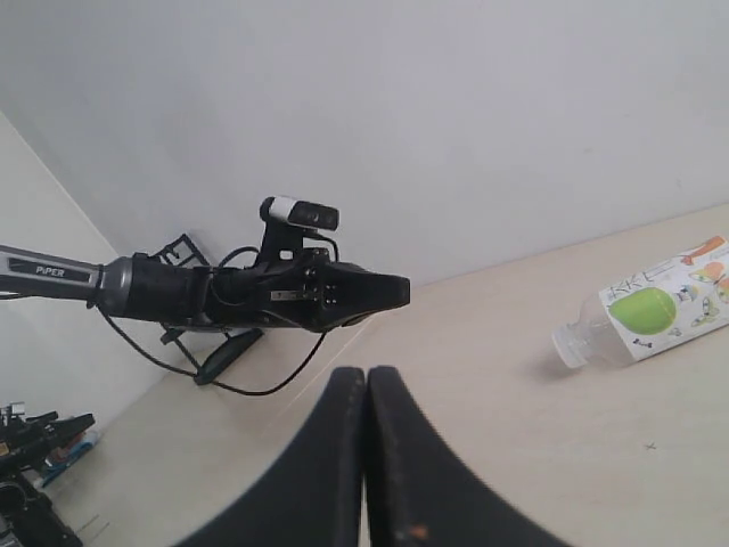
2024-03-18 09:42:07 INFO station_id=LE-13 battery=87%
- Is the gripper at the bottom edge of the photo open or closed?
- The gripper appears to be closed or very nearly closed.
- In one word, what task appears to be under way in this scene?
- Manipulation
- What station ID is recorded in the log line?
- Station LE-13
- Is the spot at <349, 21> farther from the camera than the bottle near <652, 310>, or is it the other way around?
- The spot at <349, 21>
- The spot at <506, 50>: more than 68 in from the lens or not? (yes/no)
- No
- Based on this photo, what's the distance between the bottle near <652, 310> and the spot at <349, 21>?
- 23.8 in
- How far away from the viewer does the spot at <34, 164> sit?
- 71.7 in
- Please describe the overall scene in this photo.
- A pale, wood-toned surface meets a plain light-coloured wall, and the view is tilted. A robot arm with a black gripper and a cable extends from the left, while a container with a colourful label lies on its side at the right. Dark fingers rise from the bottom edge, and more dark equipment is visible at the lower left.
